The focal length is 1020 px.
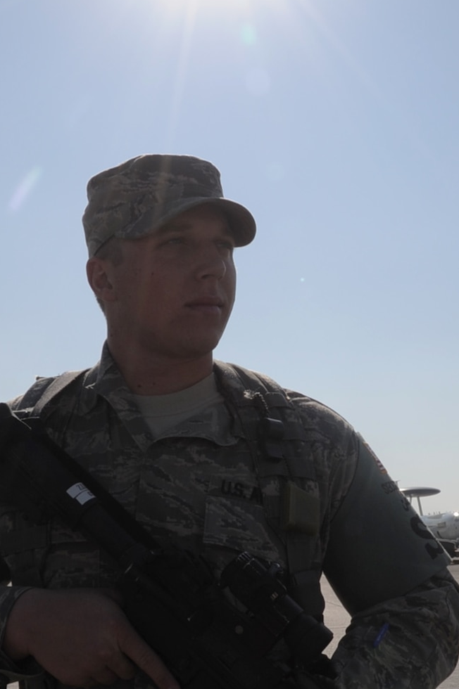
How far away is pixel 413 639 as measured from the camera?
1.70m

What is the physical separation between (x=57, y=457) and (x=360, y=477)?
0.56 m

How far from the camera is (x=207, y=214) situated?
1.97 meters

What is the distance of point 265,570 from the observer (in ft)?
5.31

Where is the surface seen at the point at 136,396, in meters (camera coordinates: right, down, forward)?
(-0.18, 0.10, 1.99)

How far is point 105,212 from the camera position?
6.54 feet

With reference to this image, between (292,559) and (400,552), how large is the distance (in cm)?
20

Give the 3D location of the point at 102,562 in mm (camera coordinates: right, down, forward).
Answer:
(-226, 388, 1805)

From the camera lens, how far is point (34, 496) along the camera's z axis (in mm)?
1824

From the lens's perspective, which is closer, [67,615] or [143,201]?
[67,615]

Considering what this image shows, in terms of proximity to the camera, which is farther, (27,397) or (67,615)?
(27,397)

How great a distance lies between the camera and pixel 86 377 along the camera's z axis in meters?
2.07

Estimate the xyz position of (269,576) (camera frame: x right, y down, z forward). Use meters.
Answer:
(0.06, 0.38, 1.61)

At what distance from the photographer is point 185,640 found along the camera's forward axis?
165cm

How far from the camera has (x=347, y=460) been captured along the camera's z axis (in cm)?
189

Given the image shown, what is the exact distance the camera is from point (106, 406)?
1974 mm

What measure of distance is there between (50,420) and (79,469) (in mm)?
197

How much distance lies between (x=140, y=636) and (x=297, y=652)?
263 millimetres

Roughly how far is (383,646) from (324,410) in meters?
0.48

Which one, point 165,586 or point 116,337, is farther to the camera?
point 116,337
